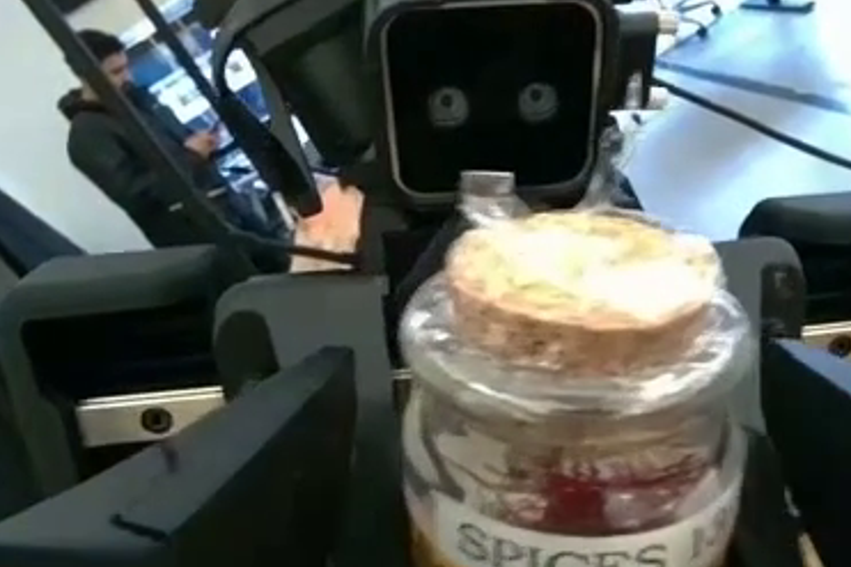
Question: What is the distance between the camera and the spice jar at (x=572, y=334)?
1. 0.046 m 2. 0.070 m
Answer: 2.

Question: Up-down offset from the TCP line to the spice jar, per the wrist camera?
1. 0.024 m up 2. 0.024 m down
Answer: 1.

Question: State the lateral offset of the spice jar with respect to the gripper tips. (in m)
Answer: 0.004 m left

